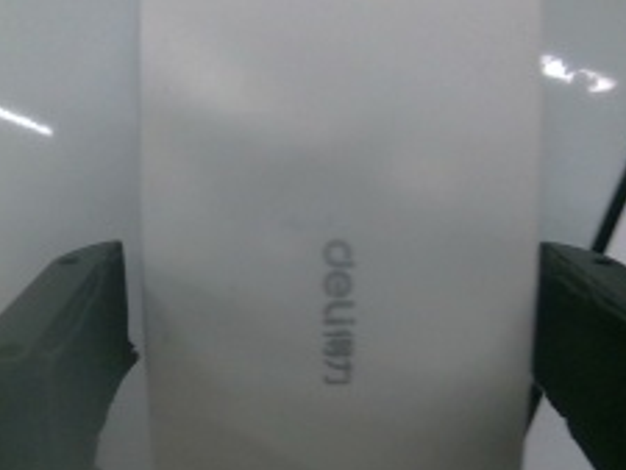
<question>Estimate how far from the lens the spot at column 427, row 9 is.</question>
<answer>8.3 centimetres</answer>
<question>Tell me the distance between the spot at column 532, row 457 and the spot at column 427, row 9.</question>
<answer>17.1 centimetres</answer>
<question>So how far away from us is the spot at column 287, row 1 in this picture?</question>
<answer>8.2 centimetres</answer>
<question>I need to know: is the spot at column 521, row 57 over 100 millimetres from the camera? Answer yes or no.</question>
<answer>no</answer>
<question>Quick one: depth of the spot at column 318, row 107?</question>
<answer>8.2 centimetres</answer>
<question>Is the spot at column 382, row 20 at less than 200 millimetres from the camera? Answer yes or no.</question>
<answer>yes</answer>
